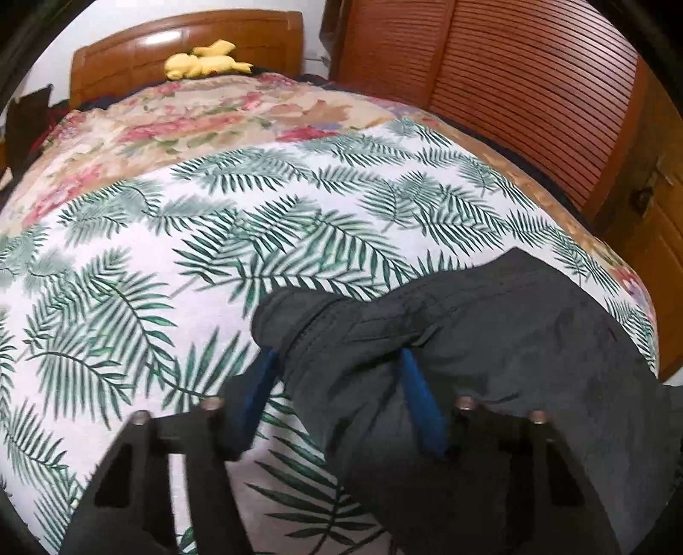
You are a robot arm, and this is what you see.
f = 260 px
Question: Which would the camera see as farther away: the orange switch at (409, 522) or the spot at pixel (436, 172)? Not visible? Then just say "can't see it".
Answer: can't see it

Question: Based on this photo, what's the distance between the spot at pixel (181, 153) and the spot at pixel (412, 153)?
Answer: 415 millimetres

Question: What's the straight distance from the spot at pixel (407, 495) over to the bed at (171, 239)? Not visible? Then just say "can't see it".
Answer: 265 millimetres

